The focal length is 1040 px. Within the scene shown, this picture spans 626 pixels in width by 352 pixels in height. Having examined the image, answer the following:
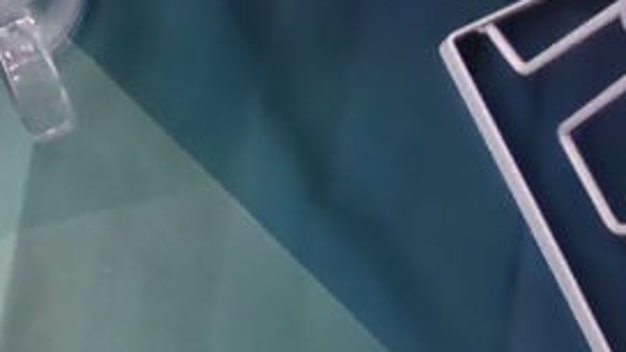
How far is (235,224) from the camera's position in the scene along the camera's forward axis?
0.435 meters

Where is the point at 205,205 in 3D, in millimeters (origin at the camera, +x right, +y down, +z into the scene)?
(-44, 12, 435)

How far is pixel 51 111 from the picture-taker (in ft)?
1.411

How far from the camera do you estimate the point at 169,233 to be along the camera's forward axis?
1.414ft

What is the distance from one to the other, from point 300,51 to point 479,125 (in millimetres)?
81

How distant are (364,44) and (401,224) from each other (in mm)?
77

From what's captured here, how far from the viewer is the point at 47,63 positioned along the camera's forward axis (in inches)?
16.94

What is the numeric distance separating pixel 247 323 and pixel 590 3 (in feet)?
0.643

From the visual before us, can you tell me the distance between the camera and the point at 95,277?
0.425 m

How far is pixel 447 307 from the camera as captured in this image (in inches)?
17.45

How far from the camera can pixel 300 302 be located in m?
0.435

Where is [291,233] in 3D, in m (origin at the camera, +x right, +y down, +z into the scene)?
(-0.009, 0.024, 0.438)

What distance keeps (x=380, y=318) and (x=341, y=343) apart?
19 mm

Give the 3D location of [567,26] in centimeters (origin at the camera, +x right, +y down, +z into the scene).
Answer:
(10.4, -6.2, 46.3)

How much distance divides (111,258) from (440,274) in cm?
13.7

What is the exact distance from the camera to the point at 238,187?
43.7cm

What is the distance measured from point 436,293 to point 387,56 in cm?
10.2

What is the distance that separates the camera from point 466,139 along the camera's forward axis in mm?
453
